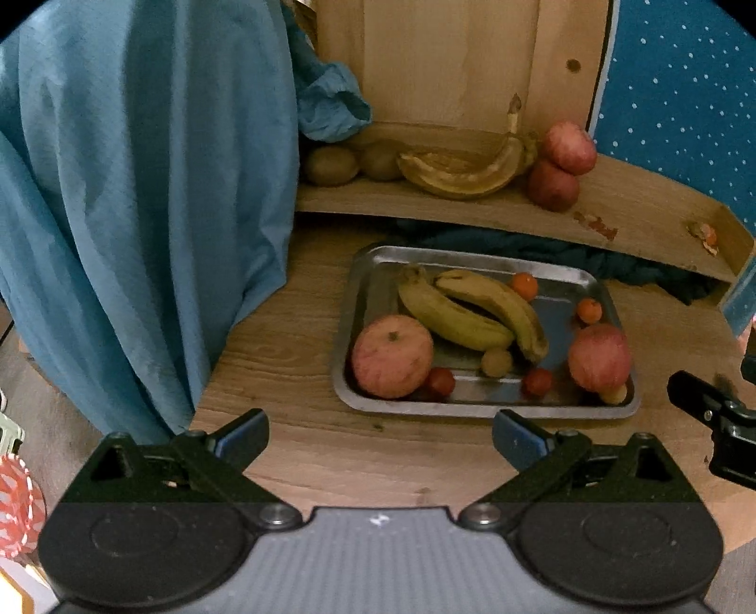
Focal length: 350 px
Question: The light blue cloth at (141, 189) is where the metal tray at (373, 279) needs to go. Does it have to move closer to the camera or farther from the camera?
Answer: Closer

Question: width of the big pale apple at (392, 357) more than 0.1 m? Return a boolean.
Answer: False

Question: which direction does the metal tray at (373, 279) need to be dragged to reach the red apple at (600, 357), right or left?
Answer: Right

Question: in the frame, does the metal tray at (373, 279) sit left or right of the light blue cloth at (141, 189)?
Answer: Right

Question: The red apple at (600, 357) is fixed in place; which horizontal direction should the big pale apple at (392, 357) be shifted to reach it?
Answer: Right

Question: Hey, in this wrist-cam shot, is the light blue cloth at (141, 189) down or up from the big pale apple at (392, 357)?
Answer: Up

